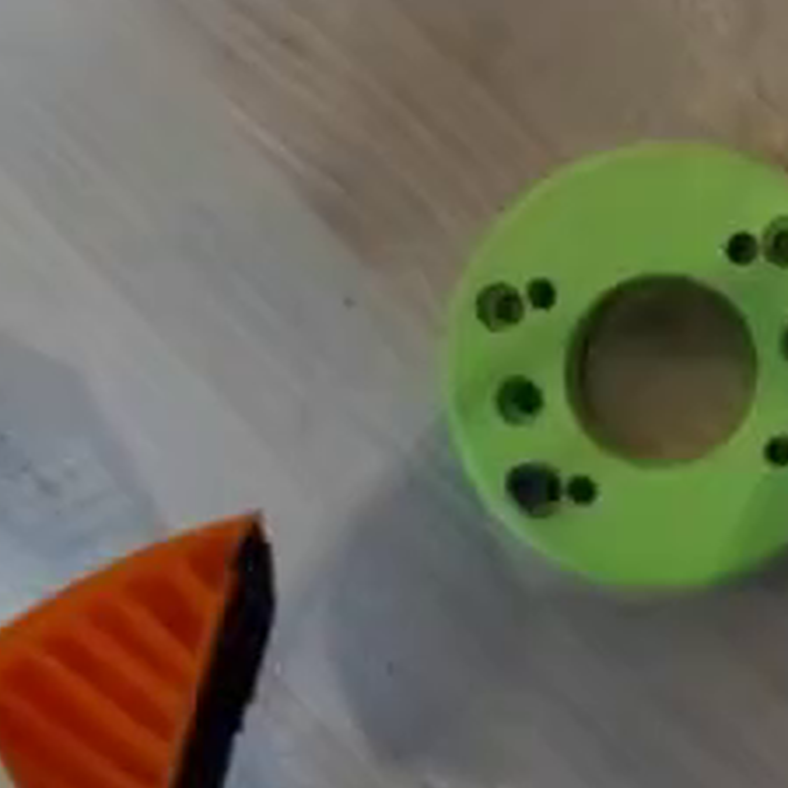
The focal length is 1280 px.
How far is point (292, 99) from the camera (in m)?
0.278
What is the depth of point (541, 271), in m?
0.253
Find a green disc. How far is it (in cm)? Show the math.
Position in the image: (663, 211)
Edges: (668, 145), (668, 586)
Span in the image = 586 - 145 = 441 px
Actual span: about 8.6 cm
Distance from the camera = focal length * actual span / span in the image = 1280 * 8.6 / 441 = 25.0 cm
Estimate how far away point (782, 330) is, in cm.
24.5
